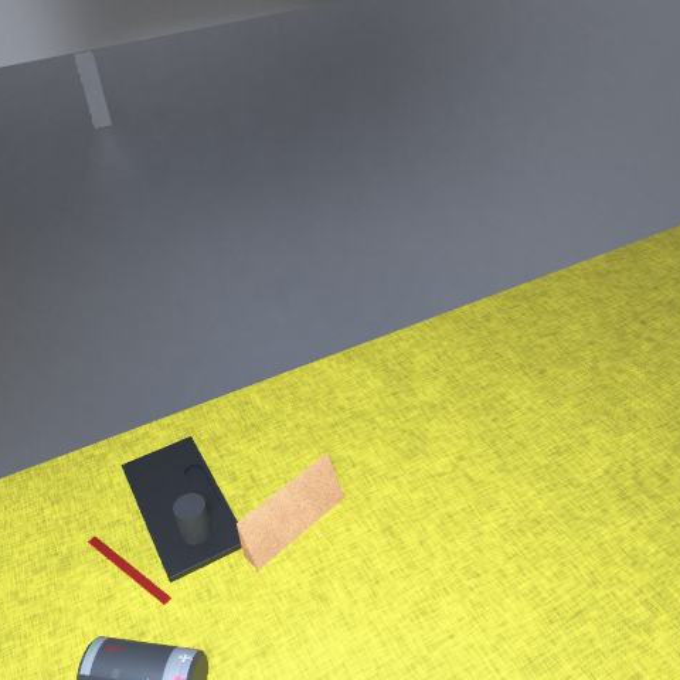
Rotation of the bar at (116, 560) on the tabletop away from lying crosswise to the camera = 37°
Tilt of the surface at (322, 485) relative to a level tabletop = 68°
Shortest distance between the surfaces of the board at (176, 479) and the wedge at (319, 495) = 0.9 centimetres
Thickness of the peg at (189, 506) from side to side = 4.0 centimetres
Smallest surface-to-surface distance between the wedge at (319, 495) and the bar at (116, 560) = 9.9 centimetres
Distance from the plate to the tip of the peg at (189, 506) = 5.3 centimetres
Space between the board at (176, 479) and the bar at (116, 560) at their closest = 1.3 centimetres
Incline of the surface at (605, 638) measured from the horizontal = 0°
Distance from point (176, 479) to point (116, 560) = 13.4 centimetres
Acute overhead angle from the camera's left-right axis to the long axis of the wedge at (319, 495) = 45°
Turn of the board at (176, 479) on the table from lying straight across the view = 61°
